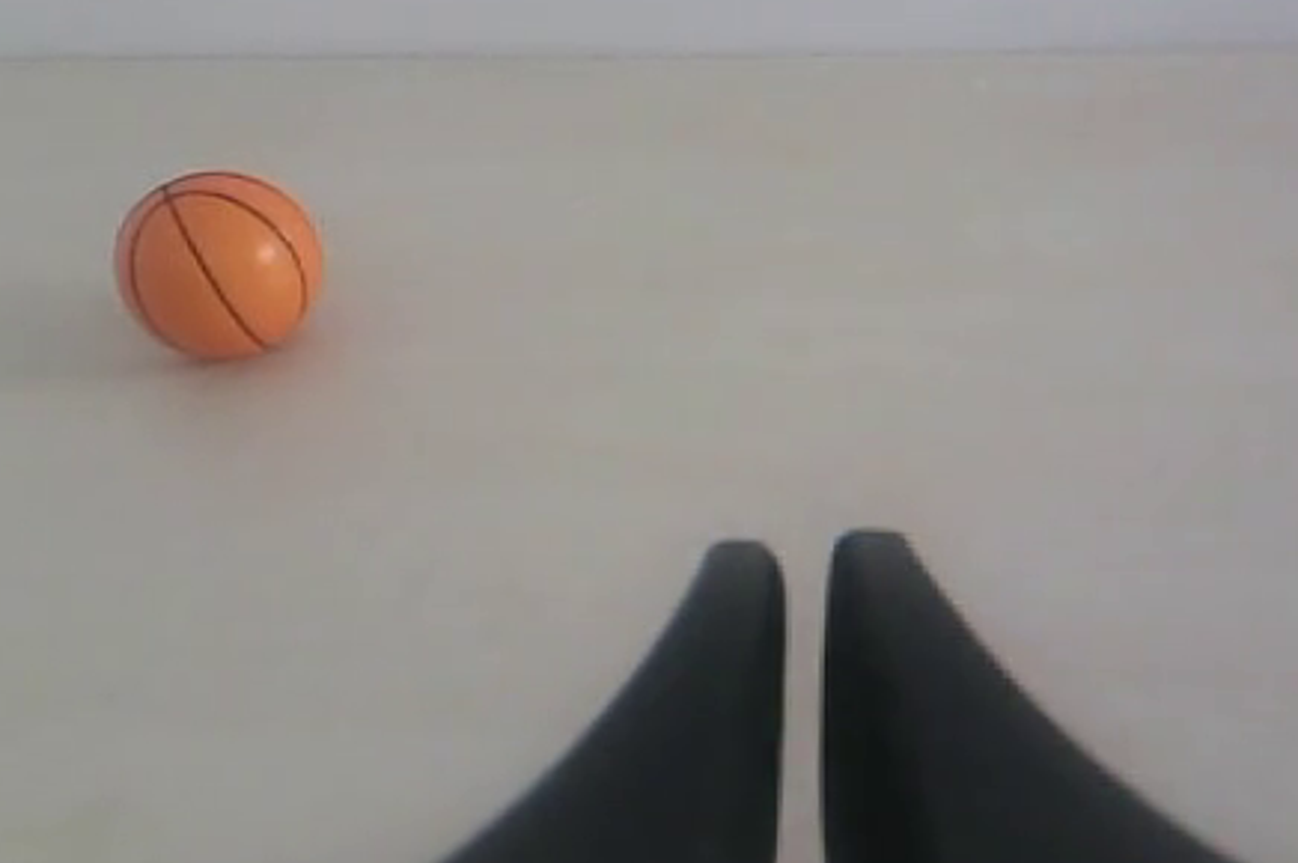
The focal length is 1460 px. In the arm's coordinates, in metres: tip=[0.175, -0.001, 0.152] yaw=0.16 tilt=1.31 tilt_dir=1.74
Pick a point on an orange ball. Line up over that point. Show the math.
Orange ball: at (218, 266)
Where the gripper would land: below the picture
Gap right in the picture ≈ -0.186 m
Gap up in the picture ≈ 0.304 m
Picture right, in the arm's axes = (cos(yaw), sin(yaw)) = (cos(0.16), sin(0.16)) = (0.987, 0.159)
Picture up, in the arm's axes = (-sin(yaw), cos(yaw)) = (-0.159, 0.987)
Move = gap right * picture right + gap up * picture up = -0.186 * (0.987, 0.159) + 0.304 * (-0.159, 0.987) = (-0.232, 0.270) m
New position = tip + move = (0.175, -0.001) + (-0.232, 0.270) = (-0.057, 0.269) m
Distance to move = sqrt((-0.232)^2 + 0.270^2) = 0.356 m
Lined up before the move (within 0.02 m)? 0.356 >= 0.02, so no
